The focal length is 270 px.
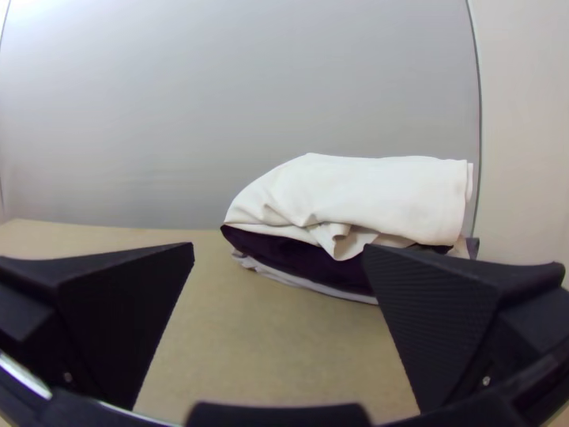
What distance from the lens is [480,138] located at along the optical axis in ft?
2.041

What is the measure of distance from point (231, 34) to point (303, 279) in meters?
0.587

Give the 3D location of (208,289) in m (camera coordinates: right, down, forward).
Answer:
(-0.105, 0.108, 0.361)

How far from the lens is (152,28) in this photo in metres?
0.544

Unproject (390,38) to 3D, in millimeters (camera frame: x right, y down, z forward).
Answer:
(278, -439, 551)

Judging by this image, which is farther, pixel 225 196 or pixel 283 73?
pixel 225 196

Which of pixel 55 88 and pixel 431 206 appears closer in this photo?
pixel 431 206

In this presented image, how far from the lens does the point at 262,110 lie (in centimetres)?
61.8

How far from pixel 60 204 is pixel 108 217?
24.1 cm

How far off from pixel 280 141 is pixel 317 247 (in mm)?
391

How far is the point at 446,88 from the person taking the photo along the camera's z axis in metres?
0.584

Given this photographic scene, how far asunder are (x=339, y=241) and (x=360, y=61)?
1.654ft

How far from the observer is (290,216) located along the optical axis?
34.2 centimetres

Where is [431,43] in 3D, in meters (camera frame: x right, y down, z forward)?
(0.403, -0.445, 0.546)

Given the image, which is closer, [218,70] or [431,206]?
[431,206]

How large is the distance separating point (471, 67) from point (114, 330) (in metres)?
0.884

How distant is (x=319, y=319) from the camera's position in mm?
297

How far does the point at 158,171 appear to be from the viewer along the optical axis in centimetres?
67.0

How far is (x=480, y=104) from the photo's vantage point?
59.2 centimetres

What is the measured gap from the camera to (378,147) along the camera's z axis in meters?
0.639

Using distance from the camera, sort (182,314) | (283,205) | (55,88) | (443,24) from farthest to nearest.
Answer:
(55,88)
(443,24)
(283,205)
(182,314)

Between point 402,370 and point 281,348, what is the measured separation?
4.82 inches

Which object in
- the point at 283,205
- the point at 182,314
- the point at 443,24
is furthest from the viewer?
the point at 443,24
